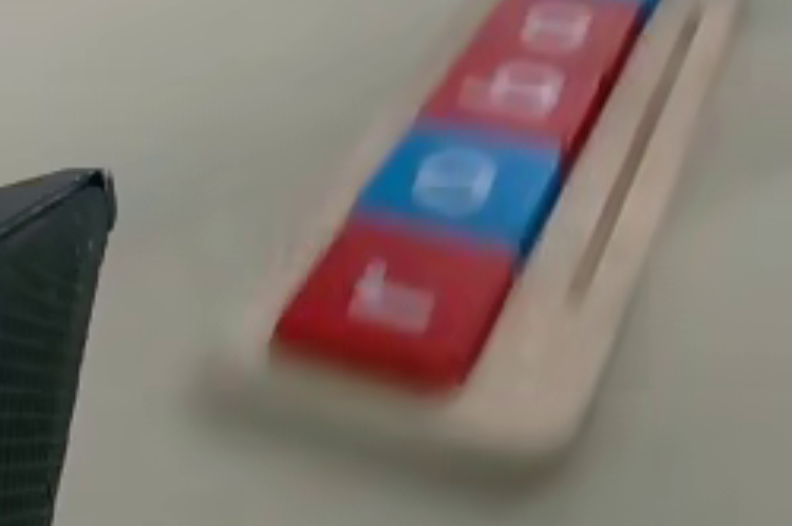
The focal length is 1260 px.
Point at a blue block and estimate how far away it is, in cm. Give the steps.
Pixel: (451, 182)
Edge pixels: (383, 163), (549, 206)
Apparent span = sqrt((549 - 383)**2 + (206 - 163)**2) = 171 px
Real span ~ 3.5 cm
Depth = focal length * real span / apparent span = 1260 * 3.5 / 171 = 25.8 cm
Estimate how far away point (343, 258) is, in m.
0.233
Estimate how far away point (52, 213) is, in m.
0.090
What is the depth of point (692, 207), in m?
0.273
